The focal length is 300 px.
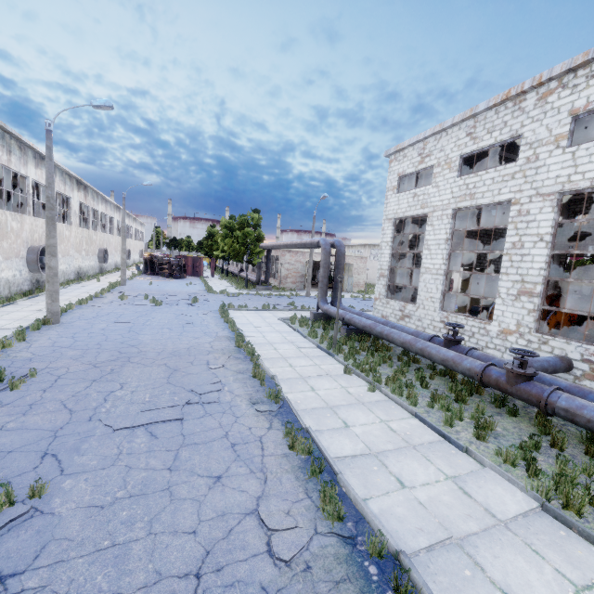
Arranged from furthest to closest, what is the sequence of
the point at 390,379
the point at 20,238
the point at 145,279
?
the point at 145,279, the point at 20,238, the point at 390,379

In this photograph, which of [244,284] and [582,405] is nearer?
[582,405]

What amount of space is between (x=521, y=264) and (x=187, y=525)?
1355 centimetres

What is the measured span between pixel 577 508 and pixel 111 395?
9850 mm

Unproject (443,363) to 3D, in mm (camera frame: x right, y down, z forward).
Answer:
(4730, 2147, 9609)

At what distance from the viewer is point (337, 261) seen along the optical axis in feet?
60.9

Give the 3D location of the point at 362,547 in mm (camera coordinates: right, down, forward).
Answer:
(898, 3435, 4078)

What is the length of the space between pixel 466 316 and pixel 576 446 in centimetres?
765

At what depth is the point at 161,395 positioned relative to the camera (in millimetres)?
7859

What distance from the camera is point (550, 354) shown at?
1065 centimetres

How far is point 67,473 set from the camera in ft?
16.3

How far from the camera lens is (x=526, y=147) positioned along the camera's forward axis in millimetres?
11602

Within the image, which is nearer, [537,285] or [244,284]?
[537,285]

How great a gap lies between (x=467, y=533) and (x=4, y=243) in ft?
81.2

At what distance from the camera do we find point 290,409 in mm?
7652

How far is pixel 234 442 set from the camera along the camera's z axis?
6.14 metres

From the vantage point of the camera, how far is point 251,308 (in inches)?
837

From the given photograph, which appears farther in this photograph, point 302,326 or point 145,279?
point 145,279

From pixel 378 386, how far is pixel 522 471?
397cm

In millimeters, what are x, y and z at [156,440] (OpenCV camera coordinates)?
(-2846, 2903, 6012)

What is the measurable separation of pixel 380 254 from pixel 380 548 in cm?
1781

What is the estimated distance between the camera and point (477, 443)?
22.3 ft

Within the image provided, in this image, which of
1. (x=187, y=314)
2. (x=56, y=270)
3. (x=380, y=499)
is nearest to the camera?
(x=380, y=499)
